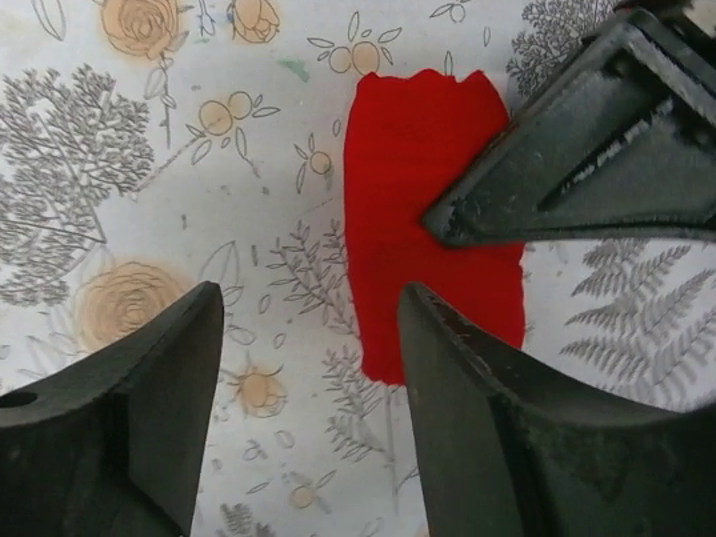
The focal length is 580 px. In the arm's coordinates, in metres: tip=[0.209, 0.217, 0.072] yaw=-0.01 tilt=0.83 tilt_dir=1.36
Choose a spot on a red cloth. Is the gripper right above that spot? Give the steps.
Red cloth: pixel (426, 117)
Where the gripper would land: (272, 260)
Gap right in the image ≈ 0.049 m
Gap up in the image ≈ 0.050 m
Image right, in the arm's axes = (cos(yaw), sin(yaw)) = (cos(-0.01), sin(-0.01)) = (1.000, -0.010)
Image up, in the arm's axes = (-sin(yaw), cos(yaw)) = (0.010, 1.000)
Move = gap right × image right + gap up × image up = 0.049 × (1.000, -0.010) + 0.050 × (0.010, 1.000) = (0.050, 0.050) m
Goal = tip + move = (0.209, 0.217) + (0.050, 0.050) = (0.259, 0.267) m
Length of the move = √(0.050² + 0.050²) = 0.071 m
Lined up (within 0.02 m)? 0.071 ≥ 0.02, so no
